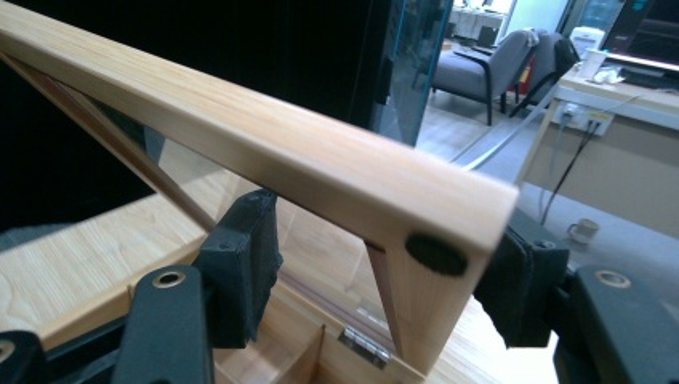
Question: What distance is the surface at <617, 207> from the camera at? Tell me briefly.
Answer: Somewhere near 1.27 m.

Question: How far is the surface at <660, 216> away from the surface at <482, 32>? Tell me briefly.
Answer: Roughly 2.84 m.

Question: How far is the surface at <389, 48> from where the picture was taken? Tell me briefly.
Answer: Somewhere near 1.30 m.

